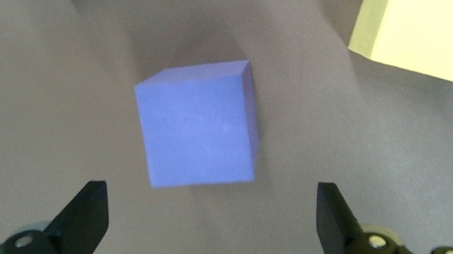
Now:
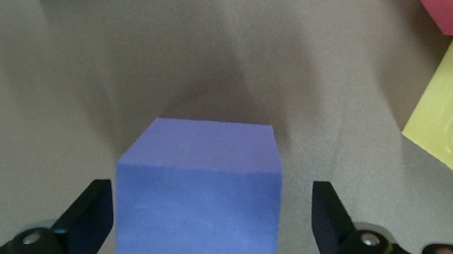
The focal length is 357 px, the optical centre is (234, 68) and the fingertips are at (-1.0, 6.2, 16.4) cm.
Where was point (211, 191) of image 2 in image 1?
[198, 95]
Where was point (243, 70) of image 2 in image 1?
[220, 22]
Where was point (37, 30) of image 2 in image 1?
[72, 21]
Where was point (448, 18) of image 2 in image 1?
out of view
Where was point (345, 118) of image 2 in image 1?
[303, 45]
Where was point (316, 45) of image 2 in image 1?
out of view
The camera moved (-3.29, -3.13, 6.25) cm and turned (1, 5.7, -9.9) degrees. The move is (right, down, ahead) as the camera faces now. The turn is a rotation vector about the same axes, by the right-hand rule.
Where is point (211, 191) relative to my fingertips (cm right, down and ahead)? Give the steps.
Same point in image 1: (198, 95)
Lens distortion: small
Without the rotation = (198, 95) rotated by (-1, -5.7, 9.9) degrees = (157, 92)
Shift in y = 92 - 191 = -99 px
Pixels from centre = 92 - 68 = 24 px
Depth = (focal length * move down - pixels from centre * move ahead) / shift = (357 * (-3.13) - 24 * 6.25) / (-99) = (-1117.41 - 150) / (-99) = -1267.41 / (-99) = 12.8 cm
Right of the camera = (x - centre x) * depth / focal length = (211 - 234) * 12.8 / 357 = -0.8 cm
Down from the camera = (y - centre y) * depth / focal length = (191 - 68) * 12.8 / 357 = 4.4 cm
From the fingertips = (right, down, depth) - fingertips = (-0.8, 4.4, 12.8) - (-1.0, 6.2, 16.4) = (0.2, -1.8, -3.6) cm
If I closed now, would that point be between the fingertips? no
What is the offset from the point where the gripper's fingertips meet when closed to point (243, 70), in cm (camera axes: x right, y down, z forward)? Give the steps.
Same point in image 1: (220, 22)
Lens distortion: small
Without the rotation = (220, 22) rotated by (-1, -5.7, 9.9) degrees = (192, 23)
Shift in x = 192 - 243 = -51 px
Pixels from centre = 192 - 234 = -42 px
Depth = (focal length * move right - pixels from centre * move ahead) / shift = (357 * (-3.29) - (-42) * 6.25) / (-51) = (-1174.53 - (-262.5)) / (-51) = -912.03 / (-51) = 17.9 cm
Right of the camera = (x - centre x) * depth / focal length = (243 - 234) * 17.9 / 357 = 0.5 cm
Down from the camera = (y - centre y) * depth / focal length = (70 - 68) * 17.9 / 357 = 0.1 cm
From the fingertips = (right, down, depth) - fingertips = (0.5, 0.1, 17.9) - (-1.0, 6.2, 16.4) = (1.5, -6.1, 1.5) cm
If I closed now, would that point be between the fingertips? no
